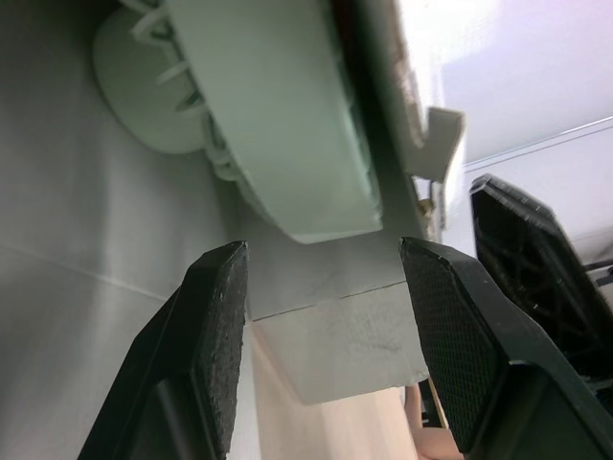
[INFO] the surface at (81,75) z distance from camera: 10 centimeters
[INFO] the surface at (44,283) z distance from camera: 8 centimeters
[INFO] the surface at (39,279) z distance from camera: 8 centimeters
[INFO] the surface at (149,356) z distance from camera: 6 centimeters
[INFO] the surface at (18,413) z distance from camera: 7 centimeters
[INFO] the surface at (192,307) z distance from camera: 7 centimeters
